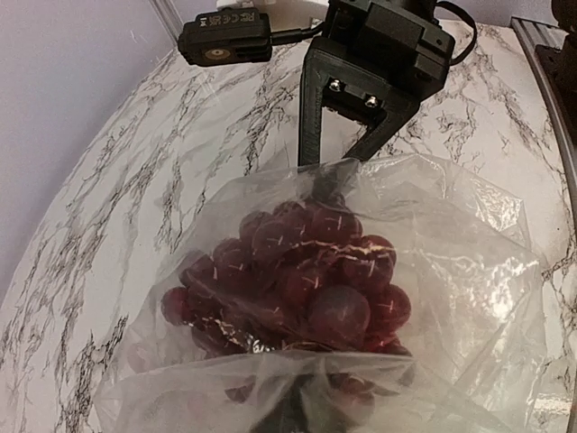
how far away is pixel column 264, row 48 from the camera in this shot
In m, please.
0.151 m
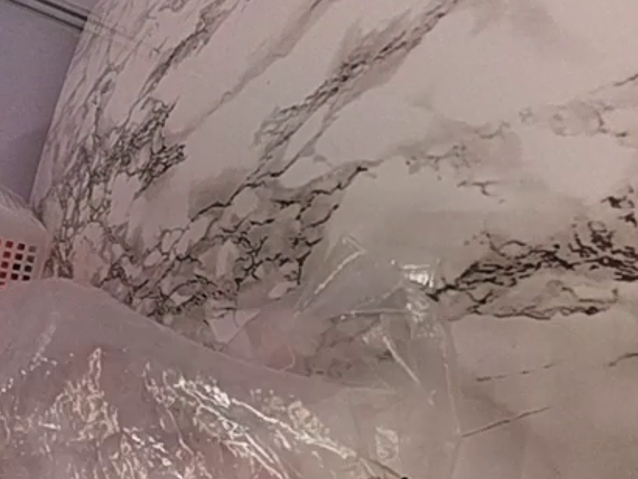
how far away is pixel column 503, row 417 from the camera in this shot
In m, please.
0.123 m
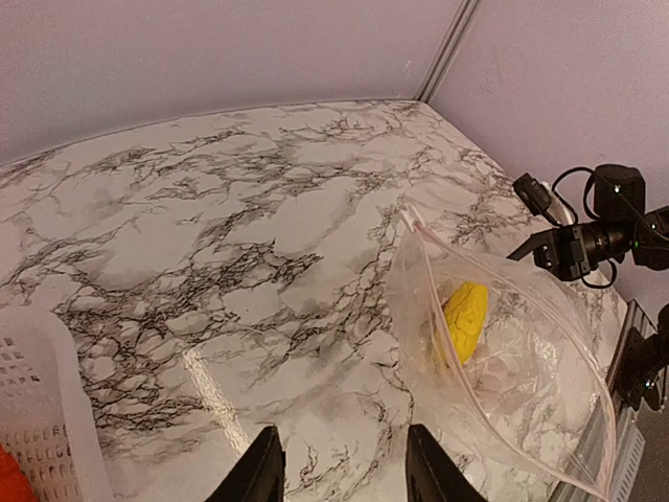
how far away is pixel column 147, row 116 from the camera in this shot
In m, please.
0.460 m
